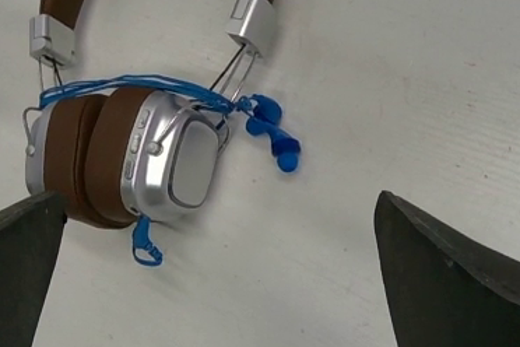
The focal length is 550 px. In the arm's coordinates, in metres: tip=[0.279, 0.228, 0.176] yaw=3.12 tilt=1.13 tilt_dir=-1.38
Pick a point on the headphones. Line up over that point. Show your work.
Headphones: pixel (130, 156)
Where the gripper would land: (351, 232)
Gap right in the picture ≈ -0.093 m
Gap up in the picture ≈ 0.035 m
Picture right, in the arm's axes = (cos(yaw), sin(yaw)) = (cos(3.12), sin(3.12)) = (-1.000, 0.022)
Picture up, in the arm's axes = (-sin(yaw), cos(yaw)) = (-0.022, -1.000)
Move = gap right × picture right + gap up × picture up = -0.093 × (-1.000, 0.022) + 0.035 × (-0.022, -1.000) = (0.092, -0.037) m
New position = tip + move = (0.279, 0.228) + (0.092, -0.037) = (0.371, 0.191) m
Length of the move = √(0.092² + (-0.037)²) = 0.099 m
Lined up already (within 0.02 m)? 0.099 ≥ 0.02, so no
